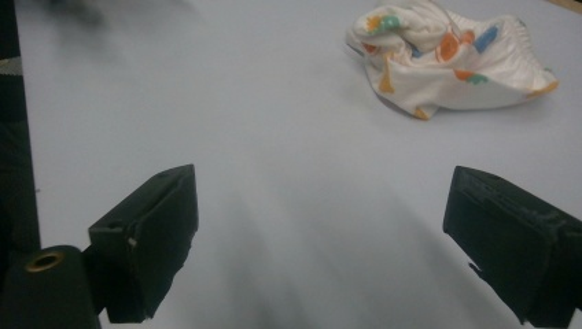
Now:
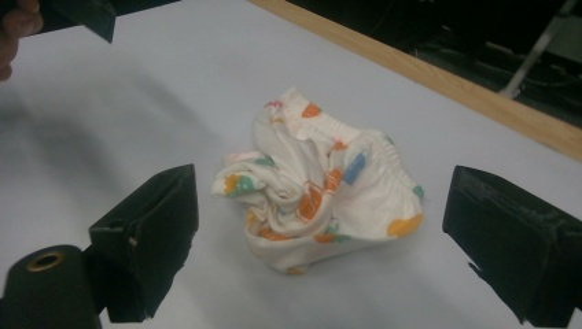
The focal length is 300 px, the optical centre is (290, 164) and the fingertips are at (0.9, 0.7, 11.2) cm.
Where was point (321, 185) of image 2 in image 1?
[459, 37]
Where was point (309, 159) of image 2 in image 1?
[448, 14]
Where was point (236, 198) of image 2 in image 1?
[374, 39]
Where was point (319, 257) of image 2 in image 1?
[450, 100]
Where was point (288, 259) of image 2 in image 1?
[421, 95]
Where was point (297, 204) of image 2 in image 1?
[439, 41]
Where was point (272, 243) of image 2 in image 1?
[414, 69]
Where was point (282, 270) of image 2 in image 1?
[408, 110]
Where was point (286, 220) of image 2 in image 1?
[422, 60]
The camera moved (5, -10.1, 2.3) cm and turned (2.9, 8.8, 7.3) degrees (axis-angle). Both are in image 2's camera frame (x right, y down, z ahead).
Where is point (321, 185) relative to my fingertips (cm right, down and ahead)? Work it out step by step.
In image 1: (459, 37)
Lens distortion: small
Without the rotation = (459, 37) rotated by (-2.9, -8.8, -7.3) degrees = (386, 46)
Shift in y = 46 − 185 = -139 px
Pixels from centre = 46 − 164 = -118 px
Depth = (focal length × move down − pixels from centre × move ahead) ÷ shift = (300 × (-10.1) − (-118) × 2.3) ÷ (-139) = (-3030 − (-271.4)) ÷ (-139) = -2758.6 ÷ (-139) = 19.8 cm
Right of the camera = (x − centre x) × depth ÷ focal length = (321 − 290) × 19.8 ÷ 300 = 2.0 cm
Down from the camera = (y − centre y) × depth ÷ focal length = (185 − 164) × 19.8 ÷ 300 = 1.4 cm
Offset = (right, down, depth) − fingertips = (2.0, 1.4, 19.8) − (0.9, 0.7, 11.2) = (1.1, 0.7, 8.6) cm
Between the fingers? no
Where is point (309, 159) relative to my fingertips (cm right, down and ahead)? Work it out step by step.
In image 1: (448, 14)
Lens distortion: small
Without the rotation = (448, 14) rotated by (-2.9, -8.8, -7.3) degrees = (373, 26)
Shift in y = 26 − 159 = -133 px
Pixels from centre = 26 − 164 = -138 px
Depth = (focal length × move down − pixels from centre × move ahead) ÷ shift = (300 × (-10.1) − (-138) × 2.3) ÷ (-133) = (-3030 − (-317.4)) ÷ (-133) = -2712.6 ÷ (-133) = 20.4 cm
Right of the camera = (x − centre x) × depth ÷ focal length = (309 − 290) × 20.4 ÷ 300 = 1.3 cm
Down from the camera = (y − centre y) × depth ÷ focal length = (159 − 164) × 20.4 ÷ 300 = -0.3 cm
Offset = (right, down, depth) − fingertips = (1.3, -0.3, 20.4) − (0.9, 0.7, 11.2) = (0.4, -1.0, 9.2) cm
Between the fingers? no
